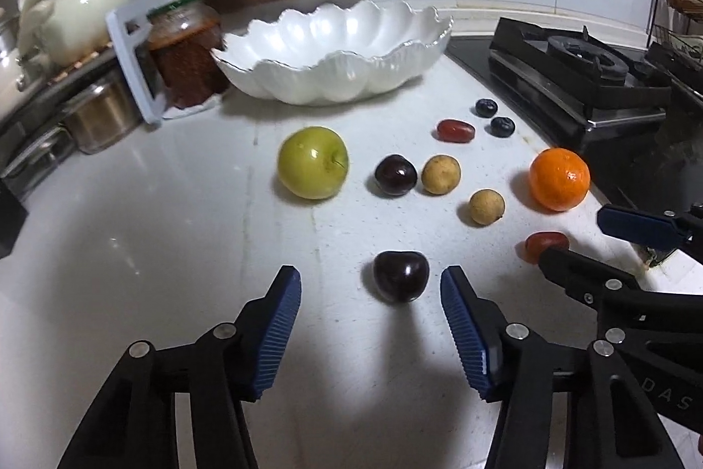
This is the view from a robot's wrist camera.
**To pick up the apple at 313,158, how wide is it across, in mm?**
It measures about 46 millimetres.

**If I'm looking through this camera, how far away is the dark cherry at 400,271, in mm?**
143 millimetres.

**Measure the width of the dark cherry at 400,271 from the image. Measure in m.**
It measures about 0.027 metres.

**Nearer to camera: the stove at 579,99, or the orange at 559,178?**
It's the orange.

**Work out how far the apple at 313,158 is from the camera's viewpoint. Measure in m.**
Approximately 0.185 metres.

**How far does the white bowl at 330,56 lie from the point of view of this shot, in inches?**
About 8.7 inches.

